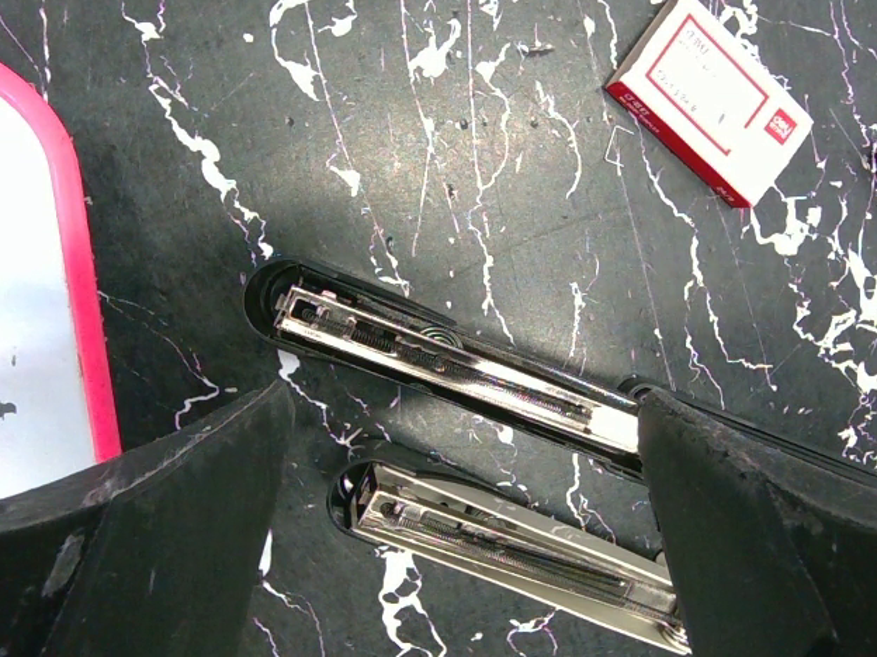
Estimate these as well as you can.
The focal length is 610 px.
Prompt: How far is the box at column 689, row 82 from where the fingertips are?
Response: 14 cm.

